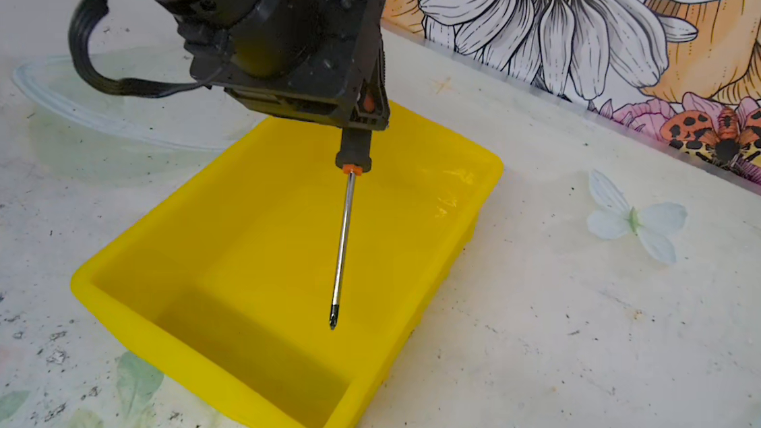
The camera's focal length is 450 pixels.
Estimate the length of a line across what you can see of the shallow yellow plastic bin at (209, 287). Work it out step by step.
Actual span ≈ 18.0 cm
Edges: (189, 181), (418, 320)
Span in pixels = sqrt((418 - 189)^2 + (320 - 181)^2) = 268 px
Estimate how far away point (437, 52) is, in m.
0.56
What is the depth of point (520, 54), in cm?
56.2
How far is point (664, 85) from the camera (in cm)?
50.7
